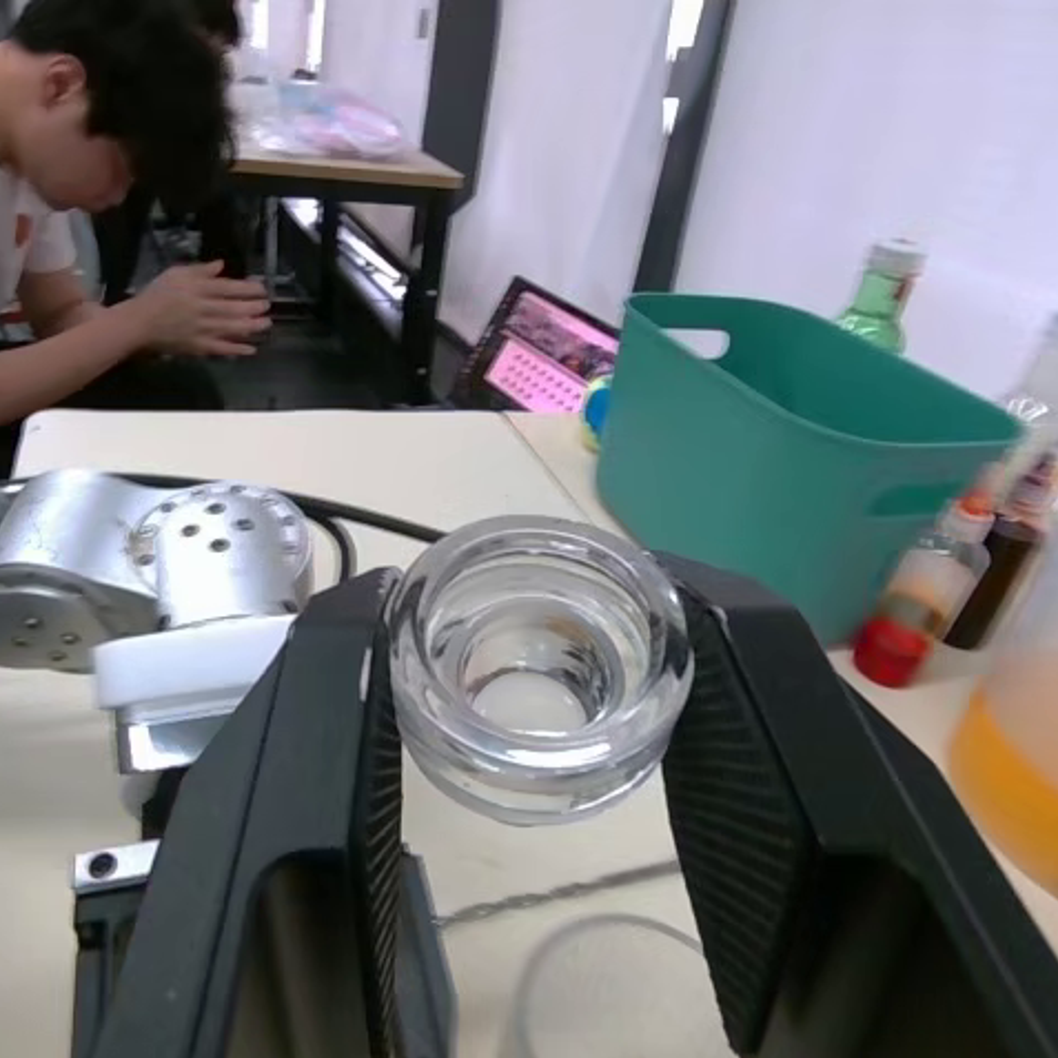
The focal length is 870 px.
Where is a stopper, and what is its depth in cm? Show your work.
Location: (540, 662)
Endpoints: (529, 516), (555, 821)
Size in pixels = sqrt((555 - 529)^2 + (821 - 516)^2) = 306 px
Actual size: about 3.1 cm
Depth = focal length * actual size / size in pixels = 870 * 3.1 / 306 = 8.8 cm
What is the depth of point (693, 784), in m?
0.079
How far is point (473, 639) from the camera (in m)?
0.091
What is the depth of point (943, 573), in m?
0.509
